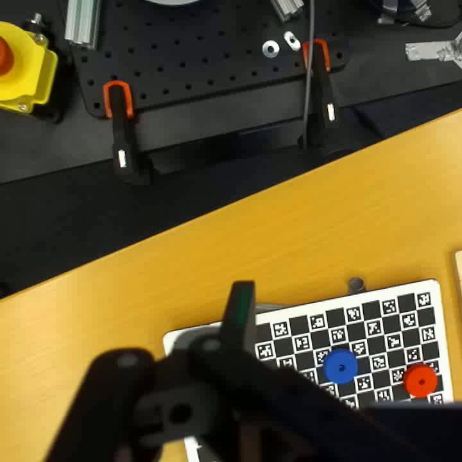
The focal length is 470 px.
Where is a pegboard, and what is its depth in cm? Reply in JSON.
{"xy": [182, 52], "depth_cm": 51.4}
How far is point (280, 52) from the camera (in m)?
0.526
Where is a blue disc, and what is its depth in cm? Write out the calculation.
Location: (339, 361)
Endpoints: (340, 349), (340, 383)
Apparent span = 383 − 349 = 34 px
Actual span ≈ 3.7 cm
Depth = focal length × actual span ÷ apparent span = 470 × 3.7 ÷ 34 = 51.1 cm
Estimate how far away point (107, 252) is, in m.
1.503
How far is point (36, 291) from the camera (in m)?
0.483
